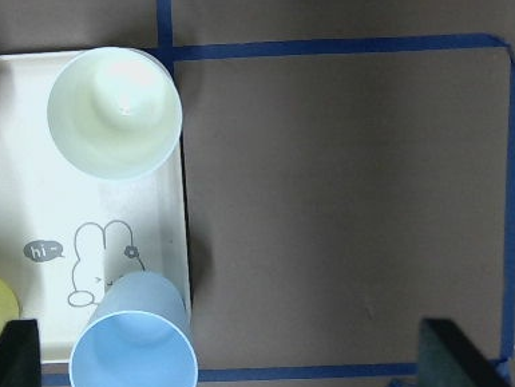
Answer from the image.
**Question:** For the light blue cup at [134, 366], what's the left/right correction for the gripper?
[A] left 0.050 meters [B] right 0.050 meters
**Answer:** A

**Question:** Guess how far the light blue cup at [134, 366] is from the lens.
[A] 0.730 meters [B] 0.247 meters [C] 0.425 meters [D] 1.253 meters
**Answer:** C

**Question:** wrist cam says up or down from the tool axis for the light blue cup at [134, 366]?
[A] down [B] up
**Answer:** A

